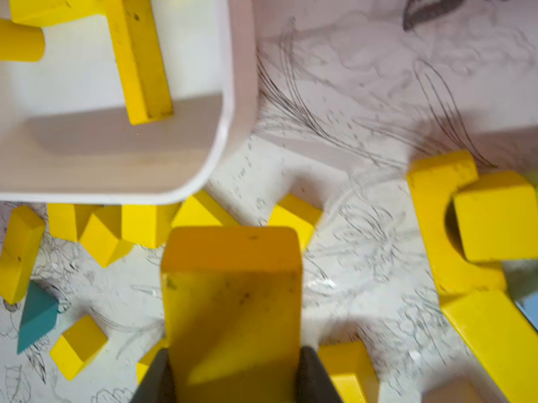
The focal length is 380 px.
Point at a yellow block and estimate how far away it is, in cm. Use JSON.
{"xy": [230, 270], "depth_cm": 8.0}
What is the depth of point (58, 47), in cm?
29.8
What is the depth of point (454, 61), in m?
0.187
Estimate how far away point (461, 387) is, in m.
0.203
